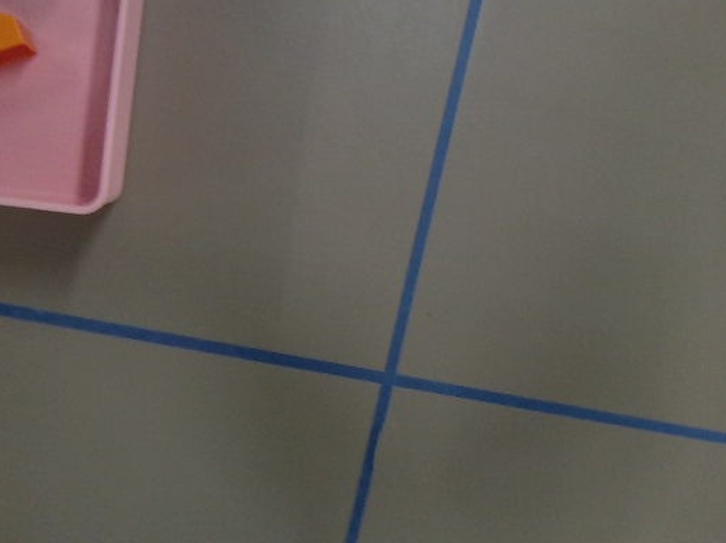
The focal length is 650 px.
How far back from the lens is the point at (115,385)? Around 18.9 inches.
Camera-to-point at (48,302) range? Around 18.4 inches.
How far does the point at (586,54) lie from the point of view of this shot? Around 21.0 inches.
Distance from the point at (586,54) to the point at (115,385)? Around 17.9 inches.
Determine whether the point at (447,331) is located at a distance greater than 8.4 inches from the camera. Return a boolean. True
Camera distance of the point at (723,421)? Around 22.9 inches.
